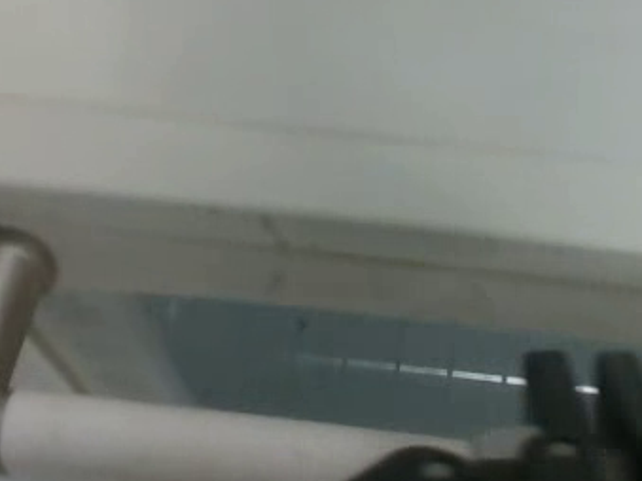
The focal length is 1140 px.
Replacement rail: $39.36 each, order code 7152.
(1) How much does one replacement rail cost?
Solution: One replacement rail costs $39.36.
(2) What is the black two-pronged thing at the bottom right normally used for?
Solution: Gripping and picking up objects.
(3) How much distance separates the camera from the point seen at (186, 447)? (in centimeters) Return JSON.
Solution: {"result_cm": 23.7}
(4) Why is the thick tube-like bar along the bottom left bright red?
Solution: It isn't red; it's white.
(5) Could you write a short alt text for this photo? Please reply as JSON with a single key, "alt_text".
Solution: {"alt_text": "Blurry close-up of a pale surface above a white tube-like bar, with a dark gripper at the lower right."}
